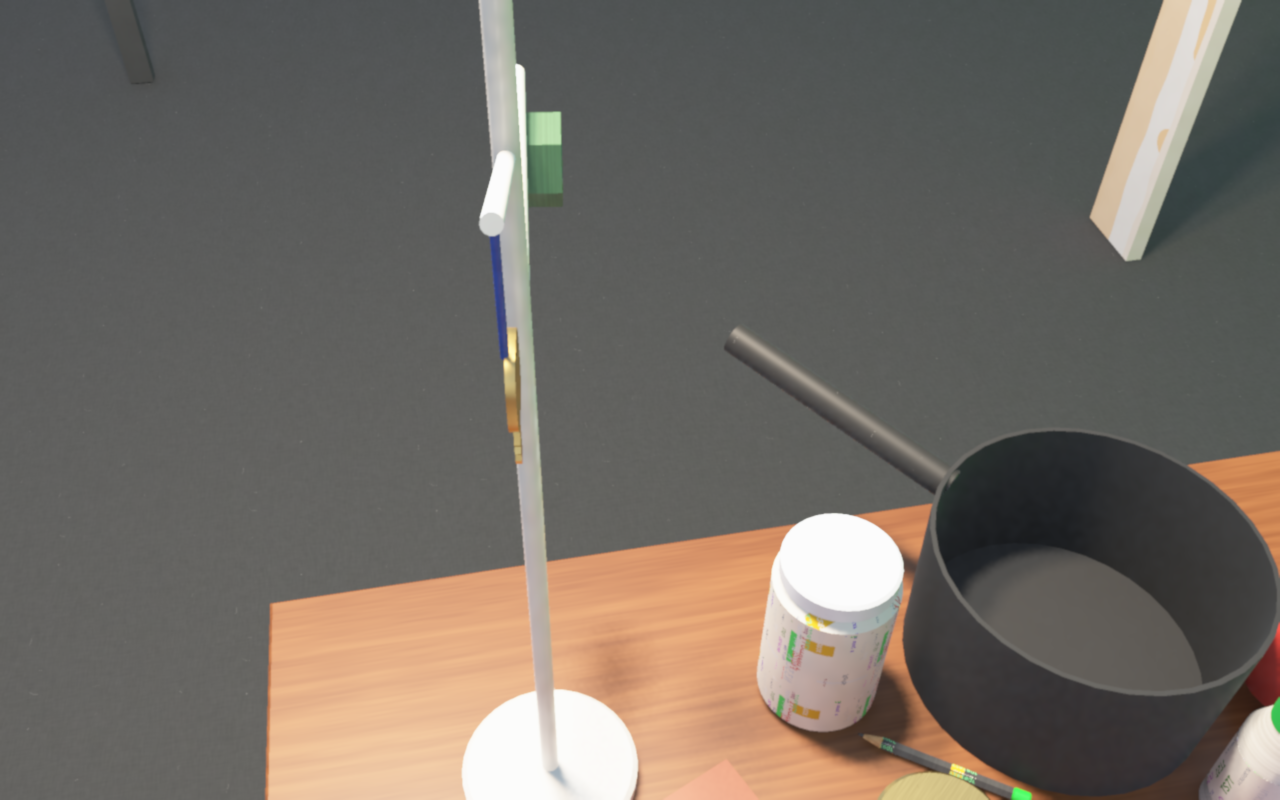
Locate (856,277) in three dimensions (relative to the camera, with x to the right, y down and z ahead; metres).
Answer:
(0.411, -0.233, 2.225)

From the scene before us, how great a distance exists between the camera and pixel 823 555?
2.185 feet

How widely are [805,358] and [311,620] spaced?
138.9 centimetres

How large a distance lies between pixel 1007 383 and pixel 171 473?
138.6 centimetres

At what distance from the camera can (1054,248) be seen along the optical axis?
2302mm

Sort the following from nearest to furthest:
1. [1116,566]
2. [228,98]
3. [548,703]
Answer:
[548,703] → [1116,566] → [228,98]

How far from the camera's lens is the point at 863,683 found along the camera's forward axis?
695 millimetres

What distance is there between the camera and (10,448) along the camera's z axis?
6.128ft

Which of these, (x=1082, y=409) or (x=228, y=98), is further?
(x=228, y=98)

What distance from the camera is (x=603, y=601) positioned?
0.798m

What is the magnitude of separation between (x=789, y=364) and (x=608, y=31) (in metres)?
2.345

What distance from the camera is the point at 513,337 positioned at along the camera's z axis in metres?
0.343

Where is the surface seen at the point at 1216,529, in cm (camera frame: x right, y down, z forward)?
(36.1, 8.1, 73.5)

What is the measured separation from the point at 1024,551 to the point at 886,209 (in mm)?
1652

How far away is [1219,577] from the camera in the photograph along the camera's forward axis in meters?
0.739

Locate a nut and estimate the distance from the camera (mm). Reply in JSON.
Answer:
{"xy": [544, 159], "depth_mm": 530}

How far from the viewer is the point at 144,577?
5.542ft

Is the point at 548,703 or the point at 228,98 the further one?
the point at 228,98

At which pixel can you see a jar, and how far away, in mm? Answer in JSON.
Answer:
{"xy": [829, 621], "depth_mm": 652}
